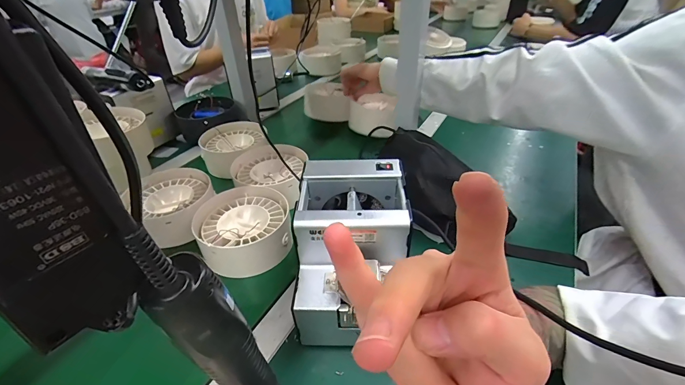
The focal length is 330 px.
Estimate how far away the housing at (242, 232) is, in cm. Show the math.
Endpoints: (192, 232), (292, 232)
Physical span: about 15.3 cm
Span in the image = 292 - 192 = 100 px
Distance = focal length * physical span / span in the image = 330 * 15.3 / 100 = 50.5 cm
